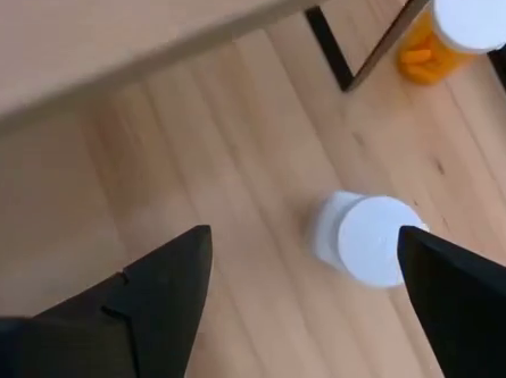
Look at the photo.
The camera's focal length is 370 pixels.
Question: Robot: what's my move to the orange-bodied medicine bottle in my own frame, on all axes, in cm? Leave out the unit. Use signs: + is right and up and forward.
Answer: 8.7, 6.1, 10.7

